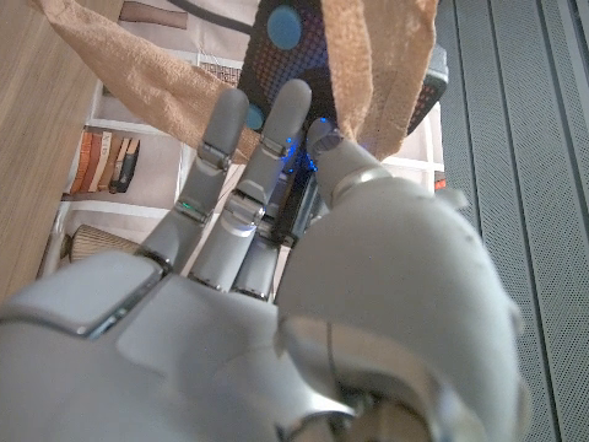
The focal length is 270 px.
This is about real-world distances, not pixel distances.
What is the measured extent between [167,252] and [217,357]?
0.170ft

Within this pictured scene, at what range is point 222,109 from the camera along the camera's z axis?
0.107 metres

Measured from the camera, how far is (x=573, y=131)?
1226 millimetres

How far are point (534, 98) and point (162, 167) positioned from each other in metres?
1.657

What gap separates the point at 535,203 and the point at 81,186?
5.340 ft

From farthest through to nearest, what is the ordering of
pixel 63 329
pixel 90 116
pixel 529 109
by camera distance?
pixel 529 109 → pixel 90 116 → pixel 63 329

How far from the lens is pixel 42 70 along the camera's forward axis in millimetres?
383

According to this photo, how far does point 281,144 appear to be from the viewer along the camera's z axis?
0.112 m

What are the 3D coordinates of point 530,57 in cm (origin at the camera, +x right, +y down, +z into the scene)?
(113.6, -73.3, 146.0)

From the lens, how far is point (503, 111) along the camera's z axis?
1.493m

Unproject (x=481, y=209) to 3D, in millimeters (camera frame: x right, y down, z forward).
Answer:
(917, -50, 1444)

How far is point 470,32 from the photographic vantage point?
69.71 inches

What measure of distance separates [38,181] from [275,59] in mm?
487

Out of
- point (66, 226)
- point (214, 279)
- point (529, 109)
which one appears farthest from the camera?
point (529, 109)

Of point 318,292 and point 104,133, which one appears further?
point 104,133

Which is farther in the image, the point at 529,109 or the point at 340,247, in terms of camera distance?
the point at 529,109

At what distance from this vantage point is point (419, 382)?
1.86 inches

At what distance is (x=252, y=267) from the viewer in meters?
0.114

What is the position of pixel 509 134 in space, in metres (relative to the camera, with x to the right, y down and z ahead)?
(1.035, -0.385, 1.439)

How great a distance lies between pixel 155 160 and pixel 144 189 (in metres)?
0.063

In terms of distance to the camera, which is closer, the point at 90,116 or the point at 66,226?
the point at 66,226

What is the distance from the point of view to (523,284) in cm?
123.3

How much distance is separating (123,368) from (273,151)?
8.6 cm
